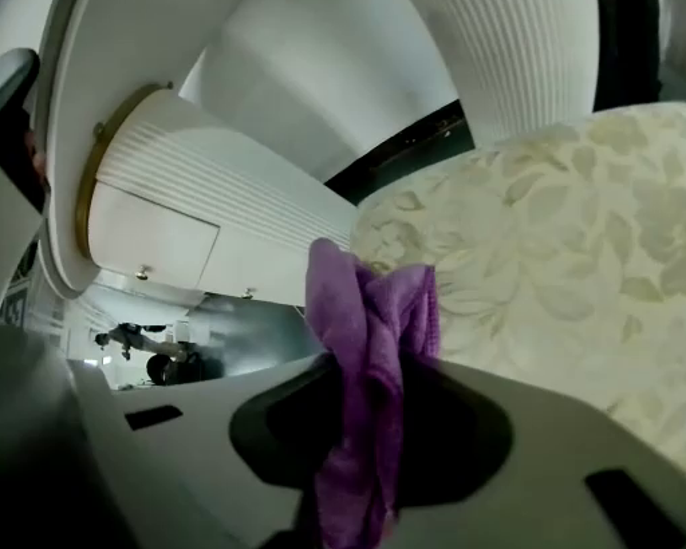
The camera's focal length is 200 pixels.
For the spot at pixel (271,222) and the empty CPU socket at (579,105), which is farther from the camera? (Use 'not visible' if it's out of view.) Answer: not visible
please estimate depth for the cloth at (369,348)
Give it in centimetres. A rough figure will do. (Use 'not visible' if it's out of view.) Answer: 9 centimetres
